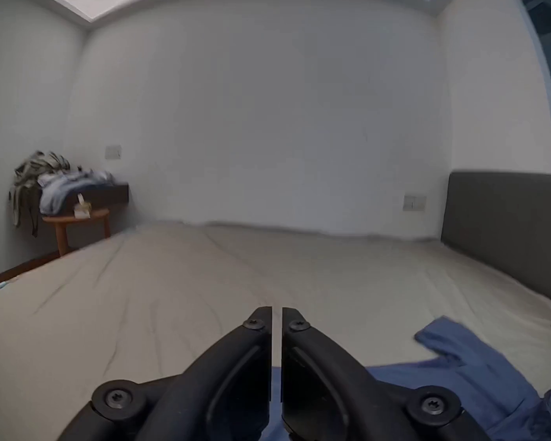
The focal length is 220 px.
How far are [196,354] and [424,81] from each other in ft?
6.167

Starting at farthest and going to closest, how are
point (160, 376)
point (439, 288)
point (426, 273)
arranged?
point (426, 273) > point (439, 288) > point (160, 376)

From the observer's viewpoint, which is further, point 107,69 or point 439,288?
point 107,69

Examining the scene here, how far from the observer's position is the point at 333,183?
1.323m

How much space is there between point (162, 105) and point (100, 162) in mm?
709

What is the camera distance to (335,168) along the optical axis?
1.305m

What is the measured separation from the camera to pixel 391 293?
661 mm

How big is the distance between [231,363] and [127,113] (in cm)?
187.6

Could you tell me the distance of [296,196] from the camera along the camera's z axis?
1.358 metres

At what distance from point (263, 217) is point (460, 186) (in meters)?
1.292

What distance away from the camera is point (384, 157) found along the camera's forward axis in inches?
49.80

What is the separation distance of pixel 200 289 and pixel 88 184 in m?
1.037

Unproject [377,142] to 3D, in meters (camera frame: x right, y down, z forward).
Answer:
(0.643, -0.485, 1.250)

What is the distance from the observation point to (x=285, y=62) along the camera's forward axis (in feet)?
3.928

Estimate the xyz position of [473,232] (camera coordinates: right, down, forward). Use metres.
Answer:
(1.125, 0.082, 0.939)

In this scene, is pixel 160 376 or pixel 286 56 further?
pixel 286 56

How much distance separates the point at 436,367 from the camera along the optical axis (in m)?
0.323

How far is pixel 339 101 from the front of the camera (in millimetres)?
1220

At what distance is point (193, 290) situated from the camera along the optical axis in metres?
0.623

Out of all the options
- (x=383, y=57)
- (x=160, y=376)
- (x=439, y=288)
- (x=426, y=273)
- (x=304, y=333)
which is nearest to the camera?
(x=304, y=333)

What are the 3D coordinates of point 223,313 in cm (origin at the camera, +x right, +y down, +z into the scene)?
(-13.3, 24.0, 53.4)

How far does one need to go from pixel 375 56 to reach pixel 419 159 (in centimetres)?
76.2

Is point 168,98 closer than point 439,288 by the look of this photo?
No
